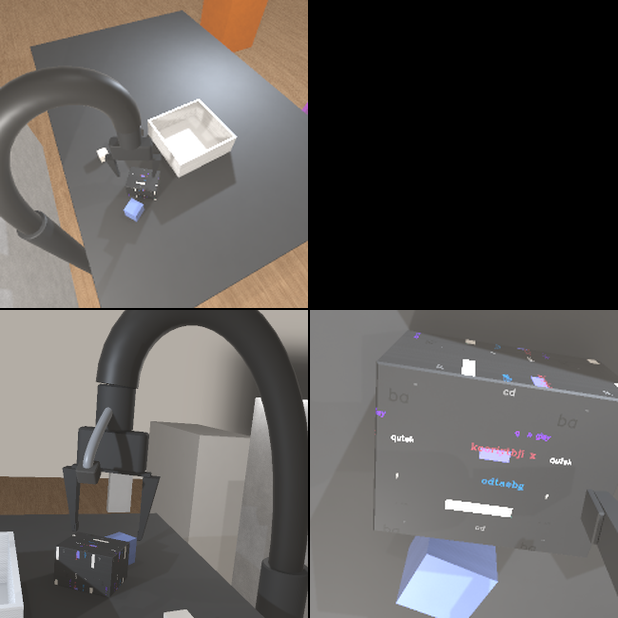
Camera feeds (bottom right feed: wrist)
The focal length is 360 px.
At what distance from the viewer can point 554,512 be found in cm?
15.3

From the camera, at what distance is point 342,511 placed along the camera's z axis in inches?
9.42

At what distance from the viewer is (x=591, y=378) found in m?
0.15

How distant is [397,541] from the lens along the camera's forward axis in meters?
0.25

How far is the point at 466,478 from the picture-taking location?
14.6 cm

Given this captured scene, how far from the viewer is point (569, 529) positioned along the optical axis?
15.7 centimetres

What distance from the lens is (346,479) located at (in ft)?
0.74

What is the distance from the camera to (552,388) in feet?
0.42
